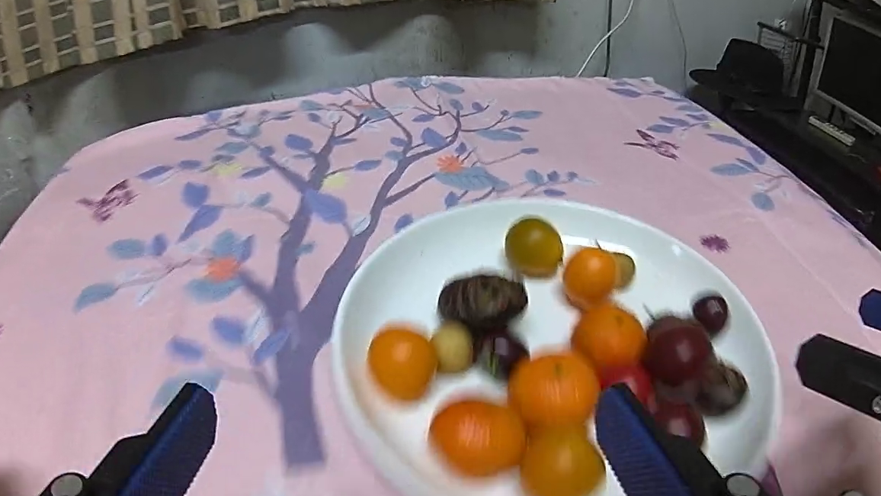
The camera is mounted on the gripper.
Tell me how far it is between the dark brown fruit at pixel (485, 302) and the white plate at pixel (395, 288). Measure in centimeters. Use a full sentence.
The segment joining the dark brown fruit at pixel (485, 302) and the white plate at pixel (395, 288) has a length of 5.9 centimeters.

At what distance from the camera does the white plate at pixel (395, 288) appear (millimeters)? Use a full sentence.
The z-distance from the camera to the white plate at pixel (395, 288) is 289 millimeters.

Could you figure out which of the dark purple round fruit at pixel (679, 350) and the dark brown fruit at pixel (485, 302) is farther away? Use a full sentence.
Between the dark purple round fruit at pixel (679, 350) and the dark brown fruit at pixel (485, 302), the object deeper in the scene is the dark brown fruit.

